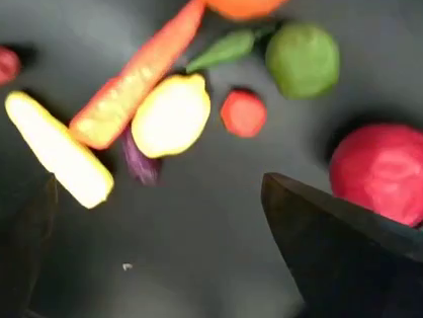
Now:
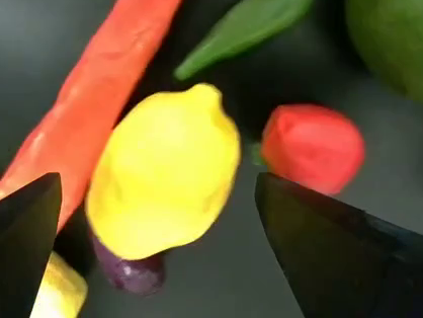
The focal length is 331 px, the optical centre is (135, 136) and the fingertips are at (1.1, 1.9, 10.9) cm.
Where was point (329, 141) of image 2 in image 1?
[250, 111]
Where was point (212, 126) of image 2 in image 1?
[199, 95]
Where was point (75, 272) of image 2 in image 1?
[108, 171]
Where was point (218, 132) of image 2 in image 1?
[201, 98]
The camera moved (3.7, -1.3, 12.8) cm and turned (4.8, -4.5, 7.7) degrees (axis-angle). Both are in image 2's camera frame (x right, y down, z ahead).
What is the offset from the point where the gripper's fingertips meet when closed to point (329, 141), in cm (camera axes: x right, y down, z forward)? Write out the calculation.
In image 1: (250, 111)
Lens distortion: small
Without the rotation = (250, 111) rotated by (-4.8, 4.5, -7.7) degrees = (277, 121)
Disparity in x = 277 - 329 = -52 px
Pixels from centre = 277 - 135 = 142 px
Depth = (focal length × move right - pixels from centre × move ahead) / disparity = (331 × 3.7 - 142 × 12.8) / (-52) = (1224.7 - 1817.6) / (-52) = -592.9 / (-52) = 11.4 cm
Right of the camera = (x - centre x) × depth / focal length = (329 - 135) × 11.4 / 331 = 6.7 cm
Down from the camera = (y - centre y) × depth / focal length = (141 - 136) × 11.4 / 331 = 0.2 cm
From the fingertips = (right, down, depth) - fingertips = (6.7, 0.2, 11.4) - (1.1, 1.9, 10.9) = (5.6, -1.7, 0.5) cm
If I closed now, would that point be between the fingertips? no
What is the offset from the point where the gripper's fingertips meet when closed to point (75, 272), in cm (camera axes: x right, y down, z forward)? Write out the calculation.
In image 1: (108, 171)
Lens distortion: small
Without the rotation = (108, 171) rotated by (-4.8, 4.5, -7.7) degrees = (141, 201)
Disparity in y = 201 - 272 = -71 px
Pixels from centre = 201 - 136 = 65 px
Depth = (focal length × move down - pixels from centre × move ahead) / disparity = (331 × (-1.3) - 65 × 12.8) / (-71) = (-430.3 - 832) / (-71) = -1262.3 / (-71) = 17.8 cm
Right of the camera ≈ -3.3 cm
Down from the camera ≈ 7.4 cm
From the fingertips = (right, down, depth) - fingertips = (-3.3, 7.4, 17.8) - (1.1, 1.9, 10.9) = (-4.4, 5.5, 6.9) cm
If I closed now, would that point be between the fingertips? no
